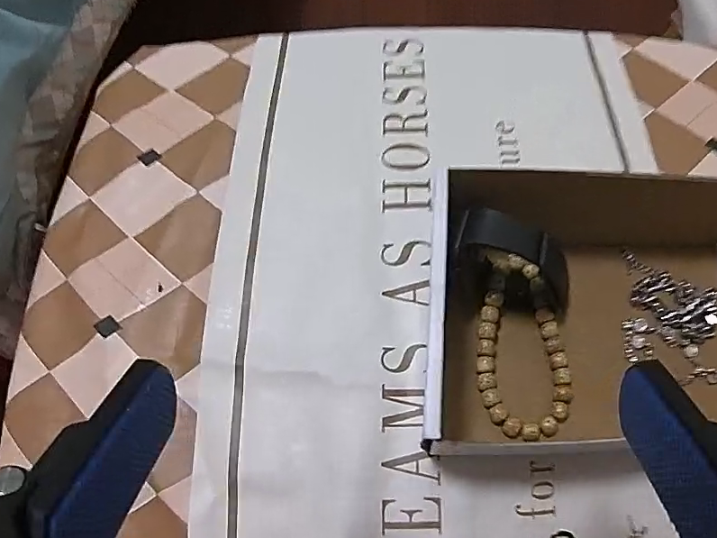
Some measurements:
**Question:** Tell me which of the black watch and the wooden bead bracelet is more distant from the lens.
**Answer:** wooden bead bracelet

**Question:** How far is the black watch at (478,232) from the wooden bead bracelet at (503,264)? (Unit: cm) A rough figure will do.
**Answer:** 5

